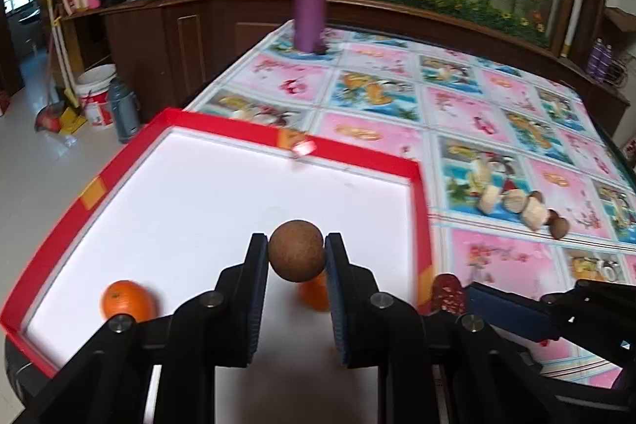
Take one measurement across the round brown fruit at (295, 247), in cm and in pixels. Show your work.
Actual size ≈ 2.4 cm
Edges: (292, 220), (299, 282)
Size in the image = √((299 - 292)² + (282 - 220)²) = 62 px
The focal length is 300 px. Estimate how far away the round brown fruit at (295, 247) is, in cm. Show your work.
Depth = focal length · actual size / size in the image = 300 · 2.4 / 62 = 11.6 cm
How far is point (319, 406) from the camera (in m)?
0.129
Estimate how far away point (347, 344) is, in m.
0.067
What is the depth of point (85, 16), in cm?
142.4
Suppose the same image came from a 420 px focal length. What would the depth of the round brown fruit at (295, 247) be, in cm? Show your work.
Depth = focal length · actual size / size in the image = 420 · 2.4 / 62 = 16.3 cm
